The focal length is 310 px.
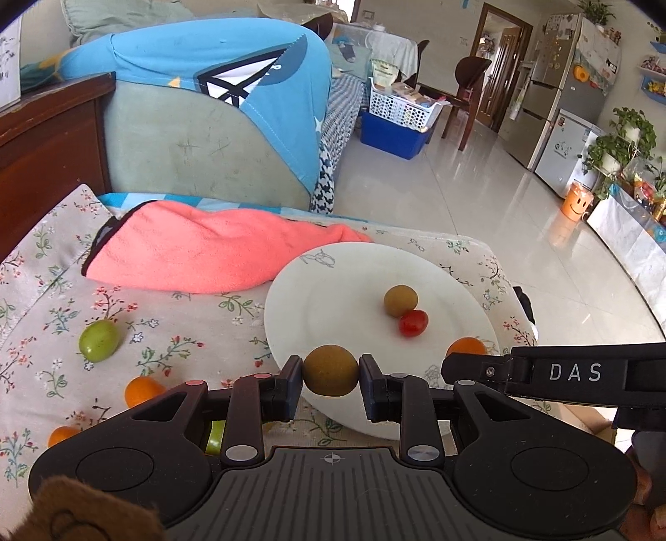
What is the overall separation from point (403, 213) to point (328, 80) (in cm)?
88.2

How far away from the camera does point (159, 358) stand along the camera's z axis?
204 millimetres

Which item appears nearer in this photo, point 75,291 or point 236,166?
point 75,291

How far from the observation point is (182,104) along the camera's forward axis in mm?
308

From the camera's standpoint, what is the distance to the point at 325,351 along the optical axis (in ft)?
0.470

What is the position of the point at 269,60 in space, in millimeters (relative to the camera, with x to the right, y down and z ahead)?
(-72, -255, 276)

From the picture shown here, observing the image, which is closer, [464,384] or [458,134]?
[464,384]

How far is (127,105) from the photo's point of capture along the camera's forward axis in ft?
0.993

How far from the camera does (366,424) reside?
0.186 metres

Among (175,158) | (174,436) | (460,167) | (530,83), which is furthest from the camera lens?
(530,83)

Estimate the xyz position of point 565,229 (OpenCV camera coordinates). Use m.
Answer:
(1.483, -0.379, 1.568)

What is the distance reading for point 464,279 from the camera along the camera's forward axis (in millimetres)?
348

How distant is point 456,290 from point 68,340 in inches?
14.62

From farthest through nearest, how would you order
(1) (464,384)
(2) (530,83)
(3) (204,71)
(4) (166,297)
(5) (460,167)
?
(2) (530,83)
(5) (460,167)
(3) (204,71)
(4) (166,297)
(1) (464,384)

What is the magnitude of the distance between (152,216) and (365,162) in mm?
1382

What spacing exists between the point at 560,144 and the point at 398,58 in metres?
1.592

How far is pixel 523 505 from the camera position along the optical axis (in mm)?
39

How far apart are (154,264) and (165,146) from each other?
8.25 inches

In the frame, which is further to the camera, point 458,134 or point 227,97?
point 458,134

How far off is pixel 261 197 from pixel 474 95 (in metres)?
2.274

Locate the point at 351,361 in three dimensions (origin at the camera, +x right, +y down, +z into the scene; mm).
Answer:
(8, 33, 141)

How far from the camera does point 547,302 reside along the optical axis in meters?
0.943

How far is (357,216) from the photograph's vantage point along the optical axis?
1.064 meters
